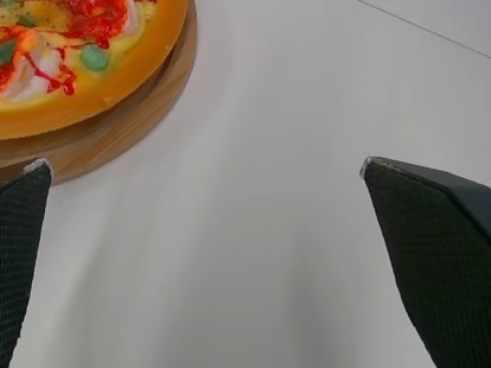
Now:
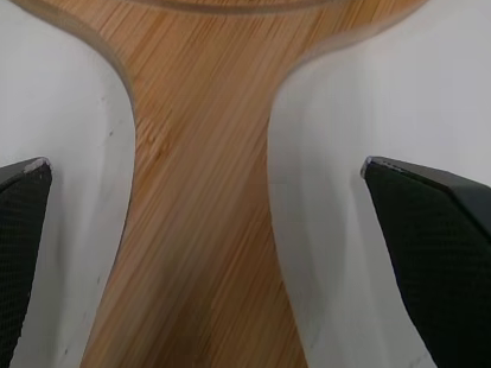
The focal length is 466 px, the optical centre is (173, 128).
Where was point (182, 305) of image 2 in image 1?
out of view
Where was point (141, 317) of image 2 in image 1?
out of view
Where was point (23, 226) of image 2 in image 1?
on the gripper
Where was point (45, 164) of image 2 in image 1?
on the gripper
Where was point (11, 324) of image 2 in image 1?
on the gripper
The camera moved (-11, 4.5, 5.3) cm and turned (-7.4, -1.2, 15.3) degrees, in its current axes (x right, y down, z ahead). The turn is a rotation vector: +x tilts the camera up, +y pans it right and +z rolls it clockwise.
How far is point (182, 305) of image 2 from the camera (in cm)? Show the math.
In image 1: out of view, so can't triangulate
Depth by eye ≈ 9.0 cm
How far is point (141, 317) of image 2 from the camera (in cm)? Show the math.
In image 1: out of view, so can't triangulate
Depth by eye ≈ 8.8 cm
